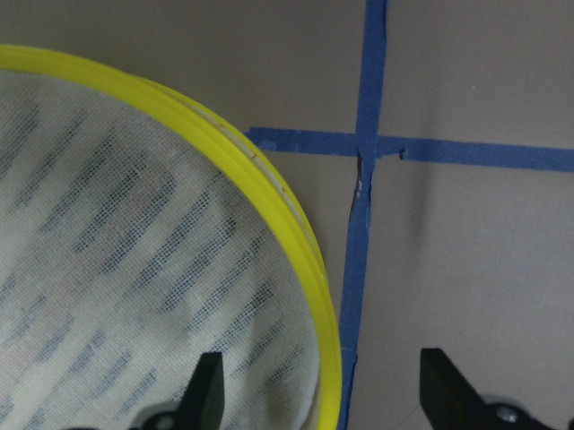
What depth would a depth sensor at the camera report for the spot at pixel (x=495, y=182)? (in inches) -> 7.1 in
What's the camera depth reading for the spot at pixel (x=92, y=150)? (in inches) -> 6.1 in
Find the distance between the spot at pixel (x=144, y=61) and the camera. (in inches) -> 6.8 in
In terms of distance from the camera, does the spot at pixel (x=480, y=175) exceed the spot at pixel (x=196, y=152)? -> Yes
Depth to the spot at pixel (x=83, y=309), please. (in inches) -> 6.7 in
